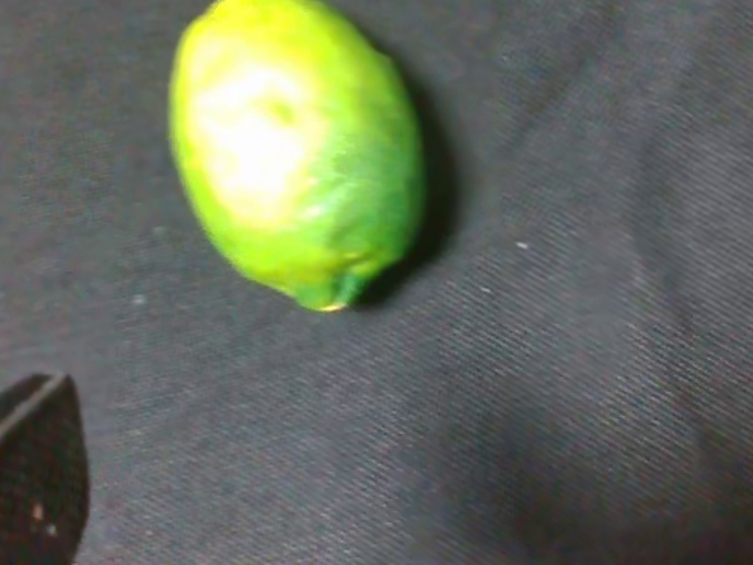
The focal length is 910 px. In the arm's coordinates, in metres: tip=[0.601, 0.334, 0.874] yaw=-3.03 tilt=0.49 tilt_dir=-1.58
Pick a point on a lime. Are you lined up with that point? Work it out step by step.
Lime: pixel (294, 134)
Going straight down, the gripper lands at: (393, 355)
Offset right in the picture ≈ -0.025 m
Offset up in the picture ≈ 0.055 m
Picture right, in the arm's axes = (cos(yaw), sin(yaw)) = (cos(-3.03), sin(-3.03)) = (-0.994, -0.111)
Picture up, in the arm's axes = (-sin(yaw), cos(yaw)) = (0.111, -0.994)
Move = offset right · picture right + offset up · picture up = -0.025 · (-0.994, -0.111) + 0.055 · (0.111, -0.994) = (0.031, -0.052) m
Target = tip + move = (0.601, 0.334) + (0.031, -0.052) = (0.632, 0.282) m
Distance to move = √(0.031² + (-0.052)²) = 0.061 m
Lined up (within 0.02 m)? 0.061 ≥ 0.02, so no
